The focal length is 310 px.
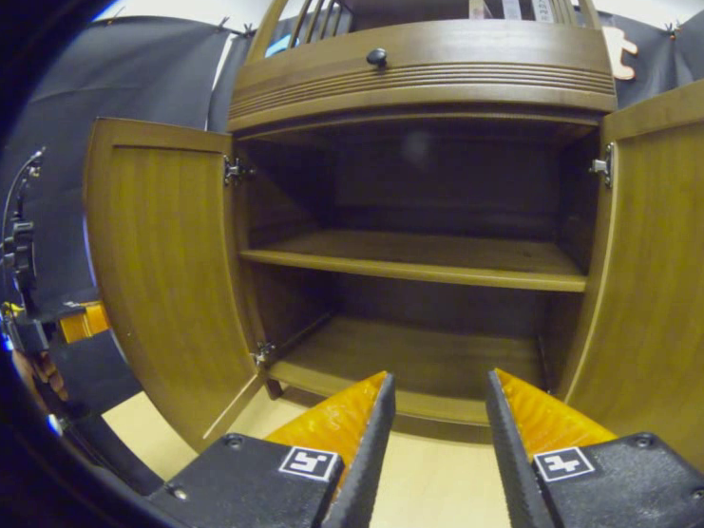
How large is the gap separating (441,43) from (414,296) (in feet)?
2.04

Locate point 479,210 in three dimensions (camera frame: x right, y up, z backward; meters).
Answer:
(0.259, 0.127, -0.580)

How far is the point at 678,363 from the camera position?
0.10 metres

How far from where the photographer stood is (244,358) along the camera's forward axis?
0.55 metres

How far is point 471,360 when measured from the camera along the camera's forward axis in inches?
23.13

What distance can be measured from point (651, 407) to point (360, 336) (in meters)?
0.64

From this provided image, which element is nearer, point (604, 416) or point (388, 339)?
point (604, 416)

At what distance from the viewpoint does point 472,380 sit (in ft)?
1.72

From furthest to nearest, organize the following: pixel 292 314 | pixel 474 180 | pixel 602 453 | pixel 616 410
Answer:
pixel 292 314
pixel 474 180
pixel 616 410
pixel 602 453

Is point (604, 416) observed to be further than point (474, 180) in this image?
No

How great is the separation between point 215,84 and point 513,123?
1.30m

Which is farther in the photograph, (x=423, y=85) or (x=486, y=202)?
(x=486, y=202)

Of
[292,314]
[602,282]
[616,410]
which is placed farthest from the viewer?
[292,314]

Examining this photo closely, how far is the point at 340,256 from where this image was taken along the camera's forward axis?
0.46 m

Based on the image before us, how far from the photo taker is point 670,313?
0.12 m

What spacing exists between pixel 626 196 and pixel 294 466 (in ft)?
1.08

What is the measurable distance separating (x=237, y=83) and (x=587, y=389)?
726 millimetres

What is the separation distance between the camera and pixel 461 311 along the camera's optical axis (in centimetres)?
69.8

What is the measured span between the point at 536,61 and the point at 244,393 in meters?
0.76

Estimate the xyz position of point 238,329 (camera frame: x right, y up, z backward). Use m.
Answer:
(-0.215, -0.132, -0.528)

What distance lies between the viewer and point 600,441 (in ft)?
0.19

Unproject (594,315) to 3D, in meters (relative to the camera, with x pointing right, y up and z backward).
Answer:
(0.262, -0.070, -0.255)

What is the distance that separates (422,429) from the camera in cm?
51.5
